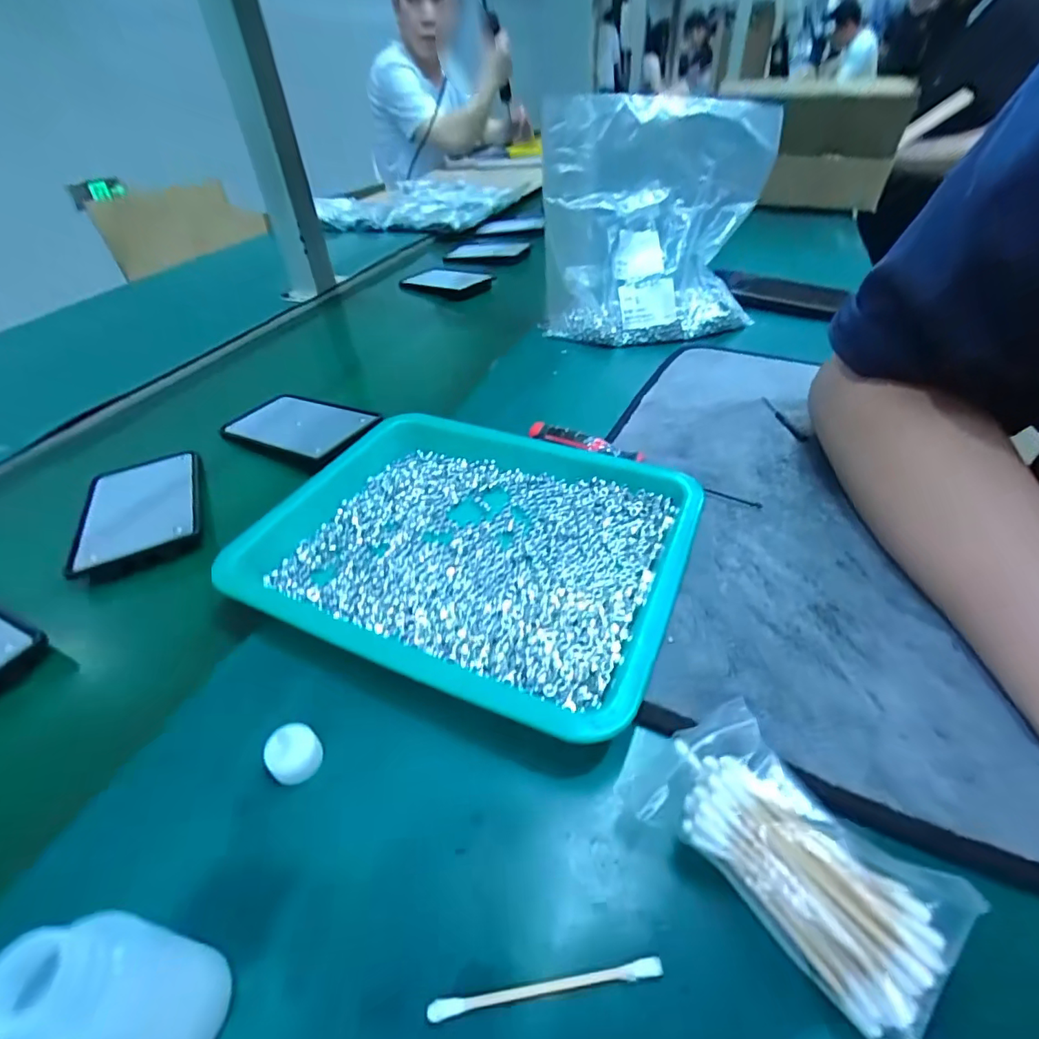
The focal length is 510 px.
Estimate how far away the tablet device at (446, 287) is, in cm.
69.0
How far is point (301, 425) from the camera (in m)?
0.410
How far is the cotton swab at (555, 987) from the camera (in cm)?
15.5
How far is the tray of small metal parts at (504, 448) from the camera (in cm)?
28.0
